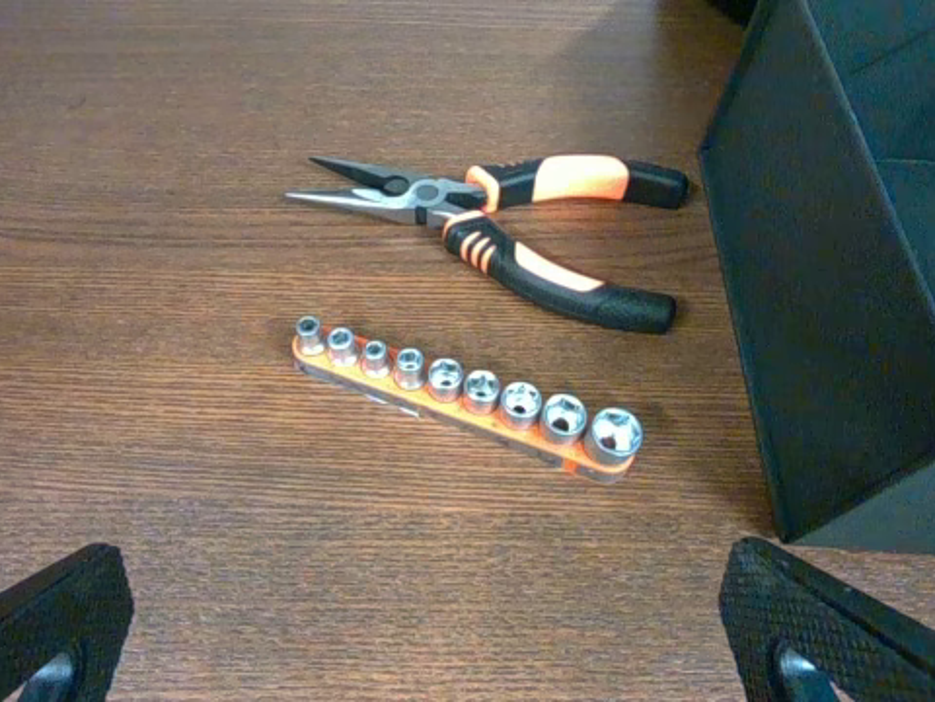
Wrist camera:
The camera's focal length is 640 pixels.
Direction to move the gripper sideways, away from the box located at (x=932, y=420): left.
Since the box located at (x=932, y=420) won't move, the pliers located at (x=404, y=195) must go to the right in the image to meet it.
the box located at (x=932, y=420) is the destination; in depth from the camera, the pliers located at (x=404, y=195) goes closer
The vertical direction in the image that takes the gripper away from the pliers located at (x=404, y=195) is down.
